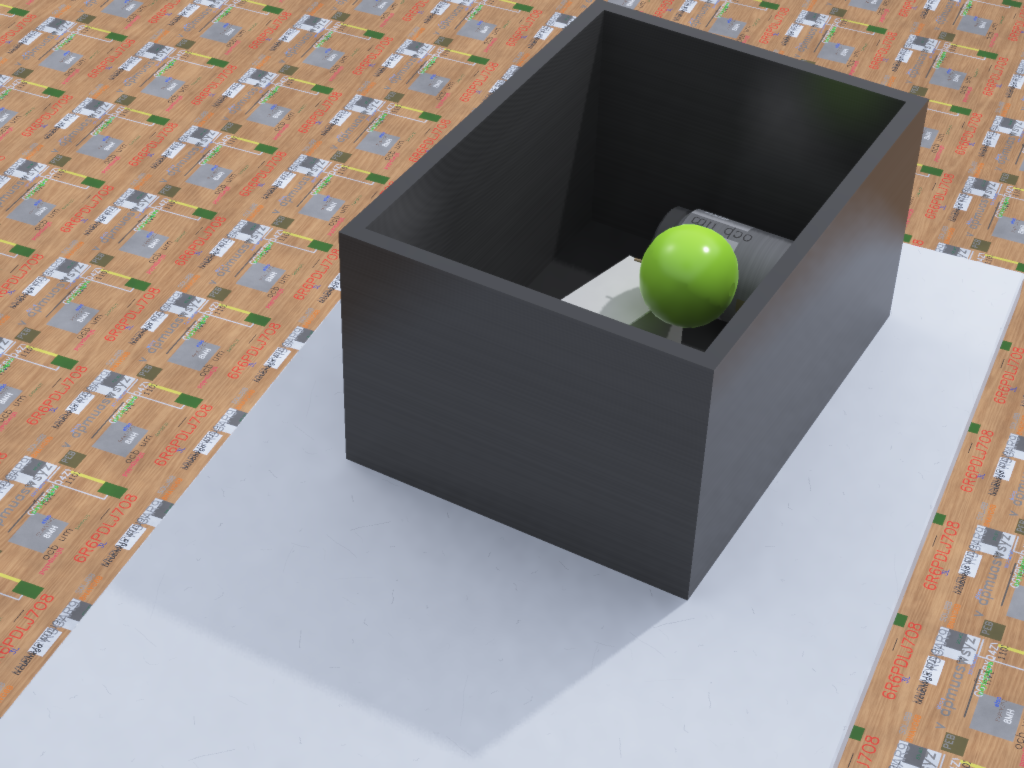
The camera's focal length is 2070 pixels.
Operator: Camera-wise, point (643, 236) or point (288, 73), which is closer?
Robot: Point (643, 236), by the look of it.
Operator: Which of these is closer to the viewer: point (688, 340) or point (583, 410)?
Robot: Point (583, 410) is closer.
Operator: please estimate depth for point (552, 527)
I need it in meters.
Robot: About 1.56 metres from the camera.
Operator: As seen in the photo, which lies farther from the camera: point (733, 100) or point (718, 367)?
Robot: That's point (733, 100).
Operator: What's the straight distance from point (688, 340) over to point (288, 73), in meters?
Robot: They're about 1.84 metres apart.
